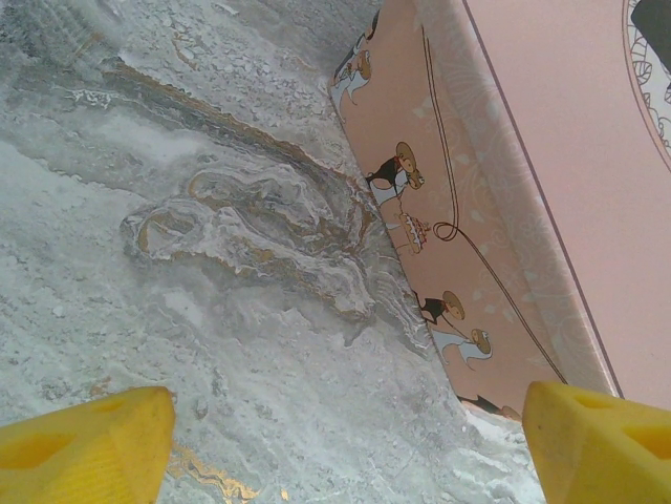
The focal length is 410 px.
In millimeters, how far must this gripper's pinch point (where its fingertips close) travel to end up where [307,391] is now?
79

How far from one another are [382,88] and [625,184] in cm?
8.9

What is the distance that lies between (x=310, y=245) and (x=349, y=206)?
1.03 inches

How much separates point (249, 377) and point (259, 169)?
0.084 meters

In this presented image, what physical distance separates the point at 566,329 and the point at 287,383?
4.05 inches

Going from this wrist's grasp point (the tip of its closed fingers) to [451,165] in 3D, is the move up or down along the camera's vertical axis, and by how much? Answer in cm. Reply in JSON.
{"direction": "up", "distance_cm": 6.4}

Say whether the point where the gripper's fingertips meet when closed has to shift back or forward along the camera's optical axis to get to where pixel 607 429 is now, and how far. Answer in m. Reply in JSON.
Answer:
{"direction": "back", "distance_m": 0.026}

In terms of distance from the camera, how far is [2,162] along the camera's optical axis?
0.137 m

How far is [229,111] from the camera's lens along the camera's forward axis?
6.68 inches

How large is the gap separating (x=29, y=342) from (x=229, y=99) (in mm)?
115

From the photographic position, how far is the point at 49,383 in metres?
0.134

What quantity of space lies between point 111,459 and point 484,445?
0.581 ft

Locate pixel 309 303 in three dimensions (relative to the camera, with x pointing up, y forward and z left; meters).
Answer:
(-0.021, 0.173, 0.013)

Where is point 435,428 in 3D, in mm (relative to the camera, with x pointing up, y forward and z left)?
(-81, 188, -44)

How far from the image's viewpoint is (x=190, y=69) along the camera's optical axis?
16.6 cm

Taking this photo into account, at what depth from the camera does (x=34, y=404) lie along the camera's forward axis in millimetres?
132

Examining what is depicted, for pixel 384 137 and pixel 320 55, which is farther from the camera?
pixel 320 55

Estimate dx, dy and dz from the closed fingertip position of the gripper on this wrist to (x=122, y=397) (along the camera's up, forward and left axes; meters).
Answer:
(0.005, -0.009, 0.046)

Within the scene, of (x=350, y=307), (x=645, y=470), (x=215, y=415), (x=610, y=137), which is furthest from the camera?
(x=350, y=307)

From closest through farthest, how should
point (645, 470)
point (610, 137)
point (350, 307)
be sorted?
point (645, 470) → point (610, 137) → point (350, 307)

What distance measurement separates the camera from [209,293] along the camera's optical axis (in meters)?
0.157

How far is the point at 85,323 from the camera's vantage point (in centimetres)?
14.0

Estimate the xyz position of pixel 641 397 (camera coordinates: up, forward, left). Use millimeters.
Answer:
(-42, 119, -88)

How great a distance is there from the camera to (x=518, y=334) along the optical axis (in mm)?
140

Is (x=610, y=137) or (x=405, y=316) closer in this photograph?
(x=610, y=137)

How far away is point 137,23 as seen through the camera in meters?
0.160

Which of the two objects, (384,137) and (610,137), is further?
(384,137)
